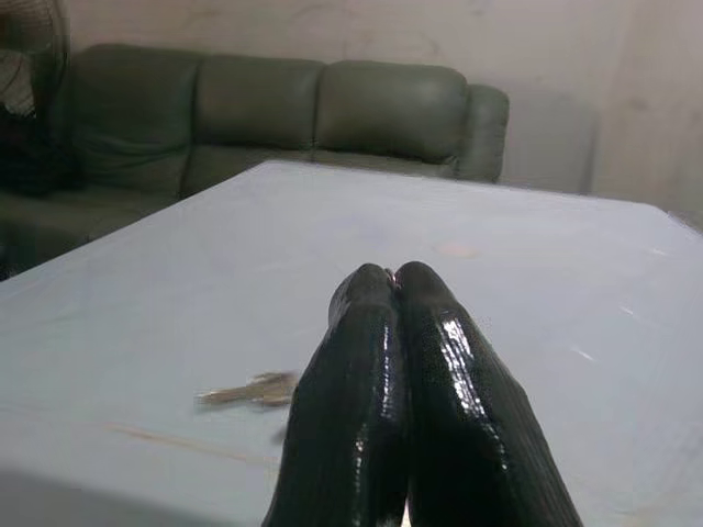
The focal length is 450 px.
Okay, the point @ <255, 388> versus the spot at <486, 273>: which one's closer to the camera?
the point @ <255, 388>
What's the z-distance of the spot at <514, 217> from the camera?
approx. 0.792 m
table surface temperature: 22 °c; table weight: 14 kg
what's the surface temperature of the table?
22 °c
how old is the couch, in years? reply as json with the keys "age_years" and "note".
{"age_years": null, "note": "can't tell the couch's age from a photo"}
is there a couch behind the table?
yes, there is
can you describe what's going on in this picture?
two shiny black gripper fingers reach out over a pale tabletop, with a small, blurry brownish object lying to their left. behind the table there's a dark greenish-grey couch against a plain, slightly stained wall. part of what looks like a fan shows in the top left corner.
